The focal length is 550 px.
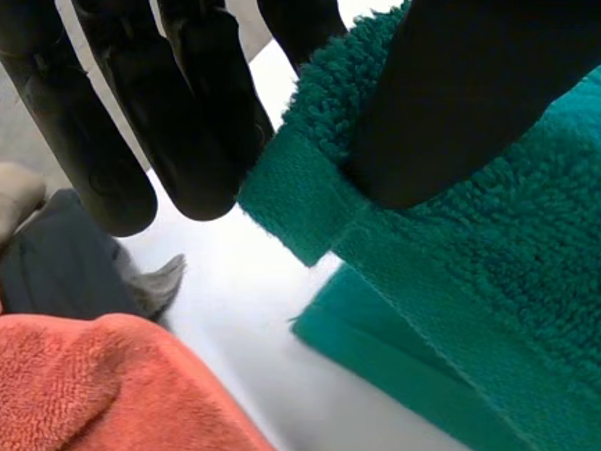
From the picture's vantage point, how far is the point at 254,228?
0.363 metres

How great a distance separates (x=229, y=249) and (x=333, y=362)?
0.146 meters

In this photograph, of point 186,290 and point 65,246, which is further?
point 186,290

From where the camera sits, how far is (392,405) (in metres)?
0.210

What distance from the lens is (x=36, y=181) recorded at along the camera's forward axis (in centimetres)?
33.2

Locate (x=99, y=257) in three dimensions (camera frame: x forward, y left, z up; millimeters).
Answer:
(278, 105, -17)

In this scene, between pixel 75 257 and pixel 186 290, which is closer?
pixel 75 257

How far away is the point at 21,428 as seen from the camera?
0.211 m

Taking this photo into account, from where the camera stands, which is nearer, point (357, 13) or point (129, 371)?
point (129, 371)

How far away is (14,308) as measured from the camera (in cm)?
25.2

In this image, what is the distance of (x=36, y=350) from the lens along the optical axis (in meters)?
0.227

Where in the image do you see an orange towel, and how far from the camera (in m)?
(85,421), 0.219 m

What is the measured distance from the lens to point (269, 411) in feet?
0.800

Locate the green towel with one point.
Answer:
[544, 304]

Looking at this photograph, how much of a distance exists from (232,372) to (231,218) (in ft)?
0.467

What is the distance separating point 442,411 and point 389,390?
0.024 metres

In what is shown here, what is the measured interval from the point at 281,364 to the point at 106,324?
0.273 ft

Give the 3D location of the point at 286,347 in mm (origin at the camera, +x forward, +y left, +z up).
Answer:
(265, 7, -59)

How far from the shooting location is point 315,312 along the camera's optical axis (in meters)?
0.264
